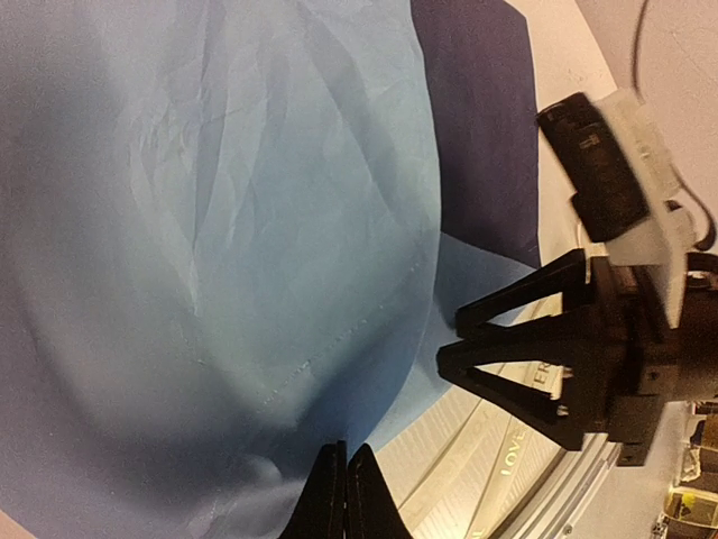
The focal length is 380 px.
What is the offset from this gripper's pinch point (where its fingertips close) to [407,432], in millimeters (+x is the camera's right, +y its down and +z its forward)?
(32, 44, 105)

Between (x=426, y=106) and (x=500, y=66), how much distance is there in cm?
10.5

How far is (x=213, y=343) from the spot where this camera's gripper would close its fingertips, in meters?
0.09

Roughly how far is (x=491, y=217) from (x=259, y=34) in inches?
7.02

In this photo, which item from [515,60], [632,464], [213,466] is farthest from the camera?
[515,60]

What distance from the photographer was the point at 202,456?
0.15 m

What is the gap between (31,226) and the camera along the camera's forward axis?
118 mm

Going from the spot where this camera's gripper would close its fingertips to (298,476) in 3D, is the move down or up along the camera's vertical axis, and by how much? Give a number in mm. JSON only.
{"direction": "down", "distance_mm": 53}

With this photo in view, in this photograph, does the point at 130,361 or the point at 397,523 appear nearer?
the point at 397,523

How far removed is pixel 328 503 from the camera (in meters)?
0.07

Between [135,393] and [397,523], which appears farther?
[135,393]

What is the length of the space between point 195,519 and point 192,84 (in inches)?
7.98

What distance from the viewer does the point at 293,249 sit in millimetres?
174

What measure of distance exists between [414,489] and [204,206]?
7.61 inches

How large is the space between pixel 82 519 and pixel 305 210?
18.2 cm

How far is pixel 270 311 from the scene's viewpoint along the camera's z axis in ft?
0.55

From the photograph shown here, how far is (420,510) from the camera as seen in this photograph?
0.654 ft

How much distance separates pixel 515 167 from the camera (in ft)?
0.84

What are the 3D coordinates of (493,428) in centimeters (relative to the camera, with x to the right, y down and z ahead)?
(9.8, 11.3, 23.2)

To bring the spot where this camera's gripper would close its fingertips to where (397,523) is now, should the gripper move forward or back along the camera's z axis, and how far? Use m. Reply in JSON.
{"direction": "back", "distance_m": 0.036}

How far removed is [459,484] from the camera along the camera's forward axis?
21.5 cm

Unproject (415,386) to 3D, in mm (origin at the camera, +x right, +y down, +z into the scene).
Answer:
(36, 68, 200)

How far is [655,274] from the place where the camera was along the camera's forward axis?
11.7 cm

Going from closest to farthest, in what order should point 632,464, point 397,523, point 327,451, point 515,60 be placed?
1. point 397,523
2. point 327,451
3. point 632,464
4. point 515,60

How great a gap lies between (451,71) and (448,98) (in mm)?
24

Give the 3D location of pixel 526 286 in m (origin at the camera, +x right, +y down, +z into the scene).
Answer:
(0.090, 0.012, 0.180)

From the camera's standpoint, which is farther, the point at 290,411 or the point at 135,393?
the point at 290,411
